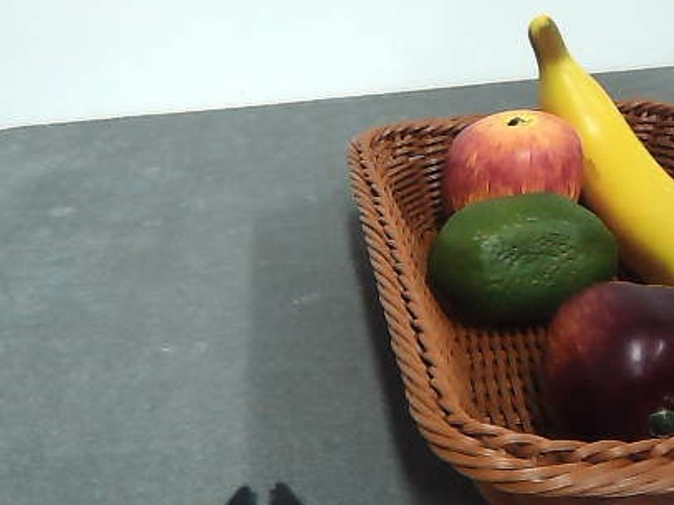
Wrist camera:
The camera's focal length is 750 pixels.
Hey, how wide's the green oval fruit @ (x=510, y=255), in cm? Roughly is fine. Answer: 5 cm.
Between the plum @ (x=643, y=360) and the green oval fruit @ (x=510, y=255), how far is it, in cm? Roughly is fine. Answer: 8 cm.
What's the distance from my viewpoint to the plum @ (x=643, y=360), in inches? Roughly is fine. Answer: 10 in.
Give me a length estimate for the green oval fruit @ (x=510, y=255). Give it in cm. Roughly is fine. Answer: 8 cm.
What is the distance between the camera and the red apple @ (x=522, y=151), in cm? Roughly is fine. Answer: 36 cm.
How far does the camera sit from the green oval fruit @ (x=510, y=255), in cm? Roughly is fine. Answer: 31 cm.
